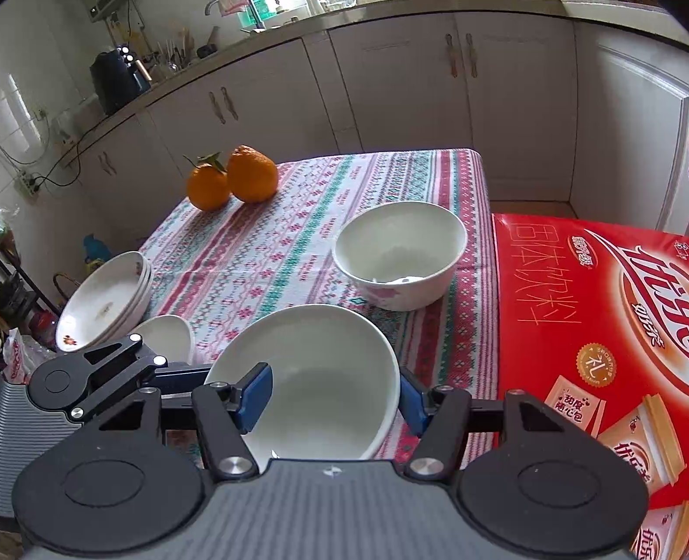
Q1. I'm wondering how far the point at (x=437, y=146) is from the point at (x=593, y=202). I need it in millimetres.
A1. 552

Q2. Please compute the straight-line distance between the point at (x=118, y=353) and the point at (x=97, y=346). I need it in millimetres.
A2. 20

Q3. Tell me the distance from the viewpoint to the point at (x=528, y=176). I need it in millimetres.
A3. 969

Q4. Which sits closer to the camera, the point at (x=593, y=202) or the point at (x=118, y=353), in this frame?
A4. point at (x=118, y=353)

